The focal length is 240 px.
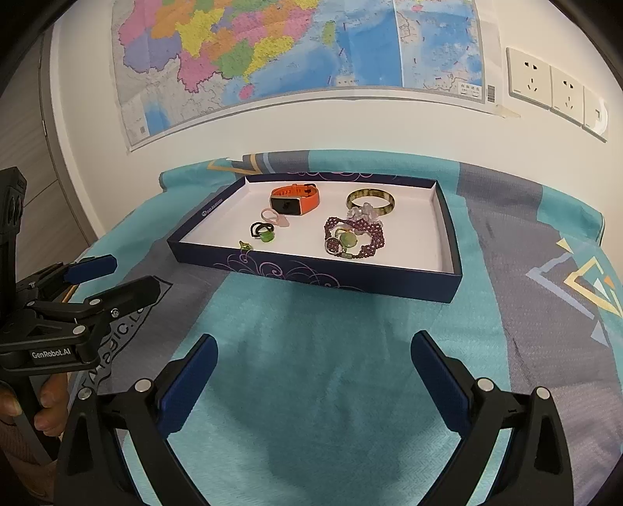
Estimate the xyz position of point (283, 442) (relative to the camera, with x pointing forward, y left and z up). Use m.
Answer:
(0.111, 0.017, -0.100)

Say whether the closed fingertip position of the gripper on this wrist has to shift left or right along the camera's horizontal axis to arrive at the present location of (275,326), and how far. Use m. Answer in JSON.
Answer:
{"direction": "left", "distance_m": 0.030}

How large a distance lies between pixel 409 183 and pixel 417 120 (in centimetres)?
12.1

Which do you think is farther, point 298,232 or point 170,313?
point 298,232

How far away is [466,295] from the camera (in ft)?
0.56

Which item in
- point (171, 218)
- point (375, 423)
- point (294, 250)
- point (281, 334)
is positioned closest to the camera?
point (375, 423)

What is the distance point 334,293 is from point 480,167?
324 millimetres

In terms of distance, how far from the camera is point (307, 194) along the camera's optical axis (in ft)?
1.07

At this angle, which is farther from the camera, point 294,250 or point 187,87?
point 187,87

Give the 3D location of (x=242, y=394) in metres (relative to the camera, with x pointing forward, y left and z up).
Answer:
(0.137, 0.046, -0.083)

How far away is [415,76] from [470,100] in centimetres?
9.3

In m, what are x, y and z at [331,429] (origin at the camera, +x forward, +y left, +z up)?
(0.115, -0.011, -0.092)

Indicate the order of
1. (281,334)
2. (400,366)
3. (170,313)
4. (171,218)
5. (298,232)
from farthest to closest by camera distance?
1. (171,218)
2. (298,232)
3. (170,313)
4. (281,334)
5. (400,366)

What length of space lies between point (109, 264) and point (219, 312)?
124 millimetres

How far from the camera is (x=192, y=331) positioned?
0.592 feet

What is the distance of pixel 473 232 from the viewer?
0.757 ft

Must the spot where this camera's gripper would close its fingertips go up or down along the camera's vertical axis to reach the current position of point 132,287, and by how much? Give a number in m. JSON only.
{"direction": "up", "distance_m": 0.026}

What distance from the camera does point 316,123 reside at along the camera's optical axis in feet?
1.16

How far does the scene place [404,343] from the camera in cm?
15.1

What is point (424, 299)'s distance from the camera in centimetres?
17.5

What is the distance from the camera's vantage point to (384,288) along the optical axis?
0.18 metres

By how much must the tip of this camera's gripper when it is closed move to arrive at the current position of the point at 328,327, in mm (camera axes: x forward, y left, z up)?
(41, -11, -6)

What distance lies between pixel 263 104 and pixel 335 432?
1.557 ft

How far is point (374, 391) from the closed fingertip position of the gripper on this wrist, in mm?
53

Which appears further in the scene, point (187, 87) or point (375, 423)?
point (187, 87)

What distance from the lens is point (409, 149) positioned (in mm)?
329

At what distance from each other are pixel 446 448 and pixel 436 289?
0.374 ft
